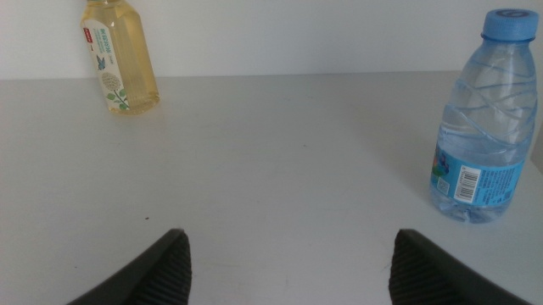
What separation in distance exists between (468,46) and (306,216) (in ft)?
1.324

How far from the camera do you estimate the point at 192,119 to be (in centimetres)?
51.1

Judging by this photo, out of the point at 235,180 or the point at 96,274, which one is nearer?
the point at 96,274

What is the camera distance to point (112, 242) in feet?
1.091

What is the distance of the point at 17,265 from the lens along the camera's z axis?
31.6 centimetres

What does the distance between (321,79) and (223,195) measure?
300mm

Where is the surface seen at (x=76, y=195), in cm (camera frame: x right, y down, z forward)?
(-19.7, 4.4, 39.0)

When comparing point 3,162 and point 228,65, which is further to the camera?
point 228,65

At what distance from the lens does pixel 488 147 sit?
28.4 centimetres

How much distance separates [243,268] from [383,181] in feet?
0.547

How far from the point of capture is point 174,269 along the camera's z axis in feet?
0.328

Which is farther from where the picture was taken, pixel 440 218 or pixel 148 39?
pixel 148 39

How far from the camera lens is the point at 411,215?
0.340 m

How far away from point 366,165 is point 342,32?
0.257 m

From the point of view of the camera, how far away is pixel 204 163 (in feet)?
1.390

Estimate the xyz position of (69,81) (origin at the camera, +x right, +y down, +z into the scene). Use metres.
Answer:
(-0.338, -0.117, 0.646)

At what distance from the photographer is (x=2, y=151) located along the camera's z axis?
1.535 feet

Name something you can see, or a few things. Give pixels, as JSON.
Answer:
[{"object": "water bottle", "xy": [484, 127]}]
